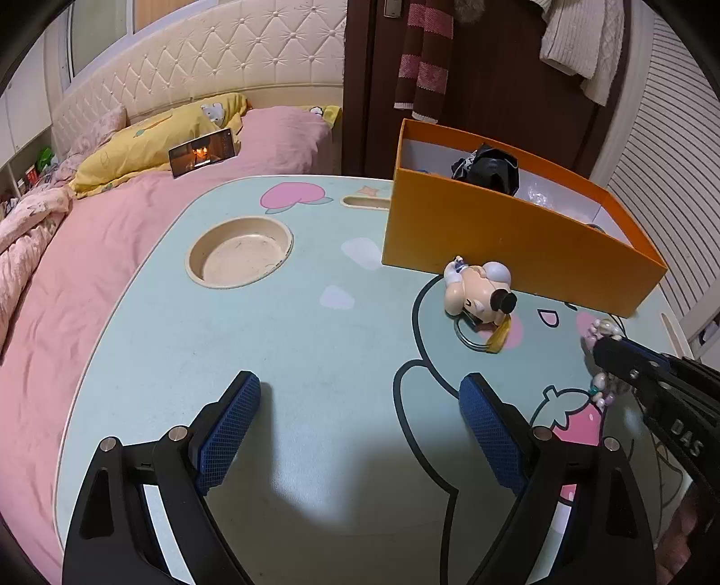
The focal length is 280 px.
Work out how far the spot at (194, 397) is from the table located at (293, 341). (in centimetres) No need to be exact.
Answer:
6
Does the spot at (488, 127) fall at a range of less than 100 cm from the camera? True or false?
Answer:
true
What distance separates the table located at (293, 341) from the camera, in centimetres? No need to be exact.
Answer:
13
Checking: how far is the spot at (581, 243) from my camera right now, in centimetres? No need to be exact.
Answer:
13
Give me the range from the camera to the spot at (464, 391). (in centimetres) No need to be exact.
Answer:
11
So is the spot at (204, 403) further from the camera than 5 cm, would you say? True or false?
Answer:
true
